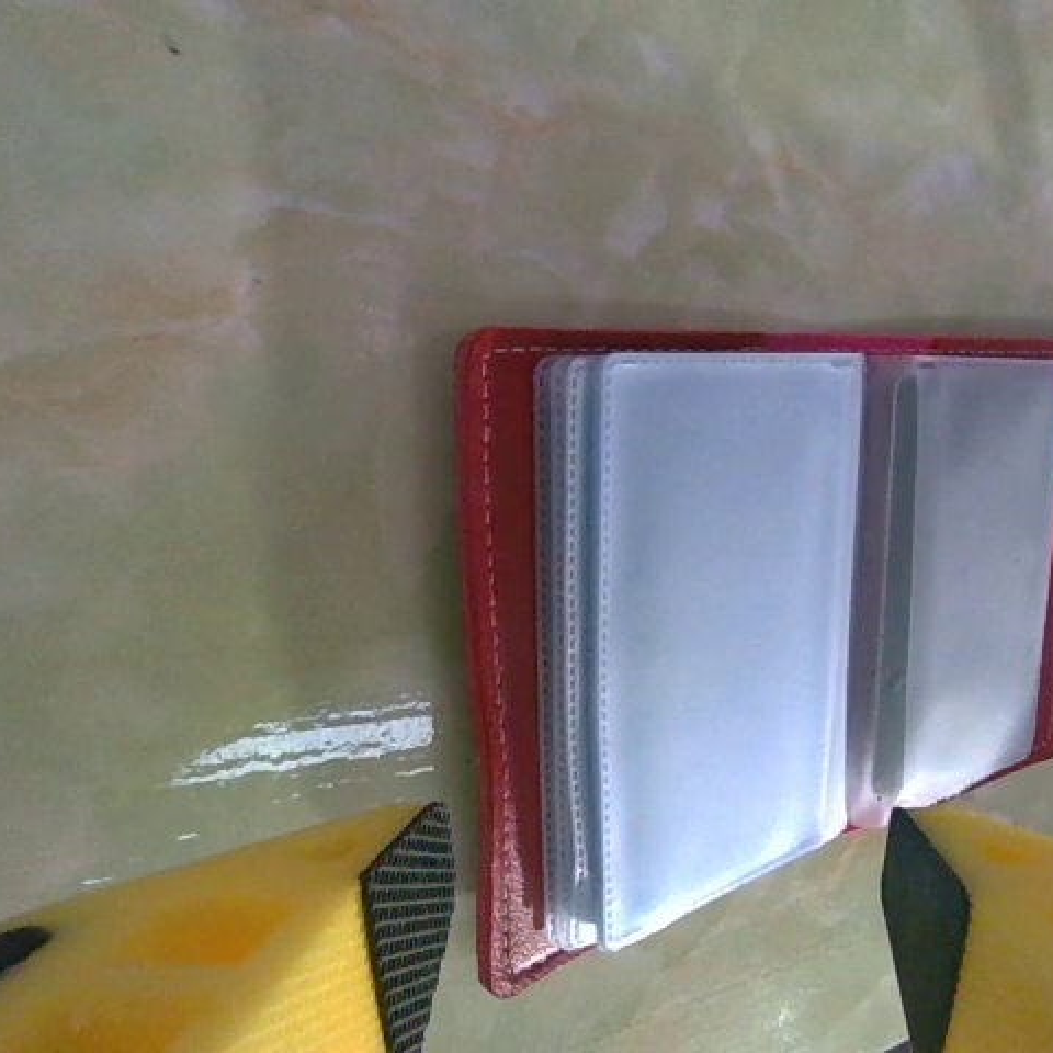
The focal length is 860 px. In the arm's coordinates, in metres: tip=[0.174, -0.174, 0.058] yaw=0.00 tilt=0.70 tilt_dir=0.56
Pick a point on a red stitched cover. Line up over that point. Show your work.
Red stitched cover: at (496, 360)
Where the gripper would land: (510, 691)
Offset right in the image: about -0.002 m
Offset up in the image: about 0.048 m
Image right, in the arm's axes = (cos(yaw), sin(yaw)) = (cos(0.00), sin(0.00)) = (1.000, 0.000)
Image up, in the arm's axes = (-sin(yaw), cos(yaw)) = (0.000, 1.000)
Move = offset right * image right + offset up * image up = -0.002 * (1.000, 0.000) + 0.048 * (0.000, 1.000) = (-0.002, 0.048) m
Goal = tip + move = (0.174, -0.174) + (-0.002, 0.048) = (0.172, -0.126) m
Length of the move = sqrt((-0.002)^2 + 0.048^2) = 0.048 m
Lined up before the move (within 0.02 m)? 0.048 >= 0.02, so no
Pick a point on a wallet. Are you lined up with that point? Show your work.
Wallet: at (775, 569)
Where the gripper would land: (510, 691)
Offset right in the image: about 0.047 m
Offset up in the image: about 0.014 m
Image right, in the arm's axes = (cos(yaw), sin(yaw)) = (cos(0.00), sin(0.00)) = (1.000, 0.000)
Image up, in the arm's axes = (-sin(yaw), cos(yaw)) = (0.000, 1.000)
Move = offset right * image right + offset up * image up = 0.047 * (1.000, 0.000) + 0.014 * (0.000, 1.000) = (0.047, 0.014) m
Goal = tip + move = (0.174, -0.174) + (0.047, 0.014) = (0.221, -0.160) m
Length of the move = sqrt(0.047^2 + 0.014^2) = 0.049 m
Lined up (within 0.02 m)? 0.049 >= 0.02, so no
